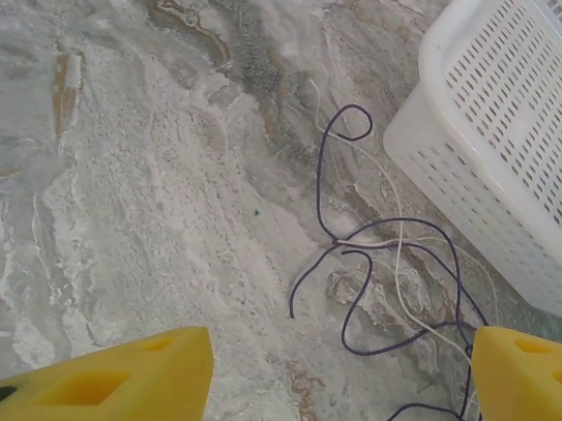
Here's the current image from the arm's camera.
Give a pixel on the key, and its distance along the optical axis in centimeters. I'd need a view that shows the key, and this one doesn't.
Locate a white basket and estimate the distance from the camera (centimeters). (538, 125), 38.3 centimetres
